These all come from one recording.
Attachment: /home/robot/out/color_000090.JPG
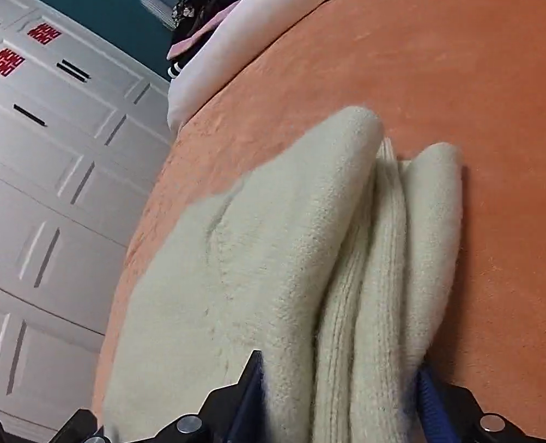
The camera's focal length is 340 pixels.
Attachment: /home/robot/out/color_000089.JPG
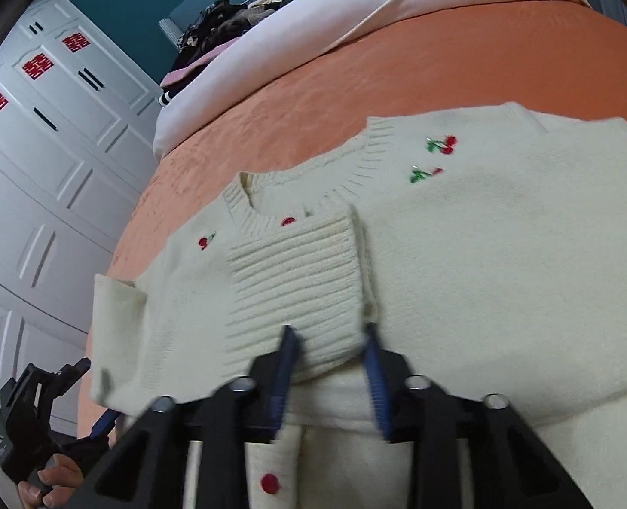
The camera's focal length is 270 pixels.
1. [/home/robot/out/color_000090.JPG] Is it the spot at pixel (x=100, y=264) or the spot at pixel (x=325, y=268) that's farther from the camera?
the spot at pixel (x=100, y=264)
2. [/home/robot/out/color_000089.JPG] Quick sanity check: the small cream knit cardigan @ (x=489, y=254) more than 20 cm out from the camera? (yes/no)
no
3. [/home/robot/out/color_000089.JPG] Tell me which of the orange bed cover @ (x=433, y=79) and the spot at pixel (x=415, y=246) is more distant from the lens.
the orange bed cover @ (x=433, y=79)
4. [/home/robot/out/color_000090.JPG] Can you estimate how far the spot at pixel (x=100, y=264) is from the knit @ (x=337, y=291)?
about 140.6 cm
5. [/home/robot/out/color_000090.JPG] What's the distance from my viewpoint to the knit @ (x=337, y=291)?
about 11.6 cm
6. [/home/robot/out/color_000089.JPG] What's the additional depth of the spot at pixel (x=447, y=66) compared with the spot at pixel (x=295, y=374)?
about 11.5 cm
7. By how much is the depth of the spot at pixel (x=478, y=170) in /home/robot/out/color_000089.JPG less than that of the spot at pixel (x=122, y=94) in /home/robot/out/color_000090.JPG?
165.3 cm
